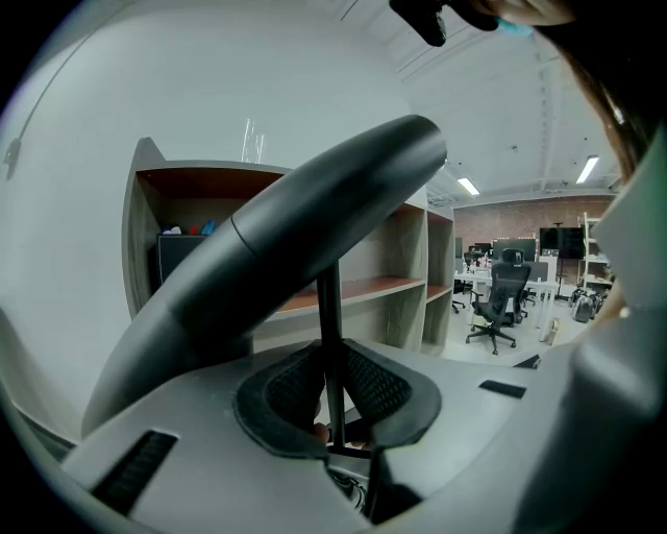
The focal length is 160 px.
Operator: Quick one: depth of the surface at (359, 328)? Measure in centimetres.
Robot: 47.3 cm
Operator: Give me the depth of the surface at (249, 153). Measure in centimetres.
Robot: 30.1 cm
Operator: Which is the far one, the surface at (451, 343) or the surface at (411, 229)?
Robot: The surface at (451, 343)
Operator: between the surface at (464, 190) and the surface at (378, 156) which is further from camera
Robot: The surface at (464, 190)
